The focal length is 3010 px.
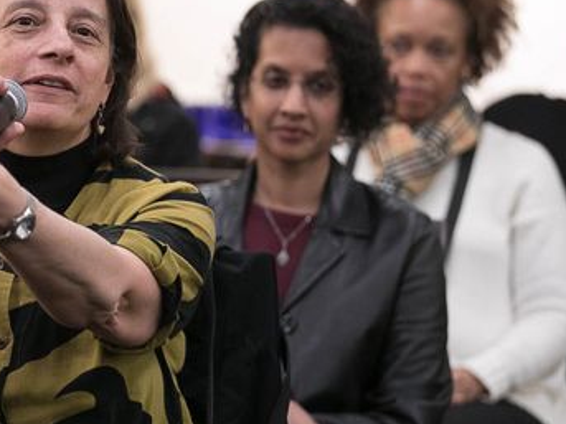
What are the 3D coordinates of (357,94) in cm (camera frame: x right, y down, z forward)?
(14, -22, 574)

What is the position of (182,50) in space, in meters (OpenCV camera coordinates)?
(-0.43, -0.69, 12.78)

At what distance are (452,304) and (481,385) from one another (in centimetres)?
26

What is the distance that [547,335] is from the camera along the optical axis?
6.12 meters

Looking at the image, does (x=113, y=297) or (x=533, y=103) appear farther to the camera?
(x=533, y=103)

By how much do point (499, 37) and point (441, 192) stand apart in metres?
0.72

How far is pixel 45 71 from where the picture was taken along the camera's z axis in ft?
13.1

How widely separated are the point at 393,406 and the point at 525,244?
1.20 metres

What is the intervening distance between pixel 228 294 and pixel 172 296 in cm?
41

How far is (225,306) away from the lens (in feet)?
13.8

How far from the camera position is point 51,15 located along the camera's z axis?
406cm

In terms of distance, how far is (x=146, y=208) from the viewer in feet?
13.0

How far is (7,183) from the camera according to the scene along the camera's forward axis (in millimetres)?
3405

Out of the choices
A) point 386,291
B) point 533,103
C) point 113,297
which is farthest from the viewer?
point 533,103

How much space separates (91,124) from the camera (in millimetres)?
4133

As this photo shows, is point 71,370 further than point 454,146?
No

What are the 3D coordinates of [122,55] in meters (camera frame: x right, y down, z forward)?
(-0.23, -0.22, 4.24)

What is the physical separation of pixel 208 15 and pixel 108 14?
8625 mm

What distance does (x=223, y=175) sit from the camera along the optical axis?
7213mm

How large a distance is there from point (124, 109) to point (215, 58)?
27.7ft

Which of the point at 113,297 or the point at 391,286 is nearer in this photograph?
the point at 113,297

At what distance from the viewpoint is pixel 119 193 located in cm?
404

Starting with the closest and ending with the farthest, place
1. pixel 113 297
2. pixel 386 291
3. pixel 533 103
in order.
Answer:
pixel 113 297, pixel 386 291, pixel 533 103
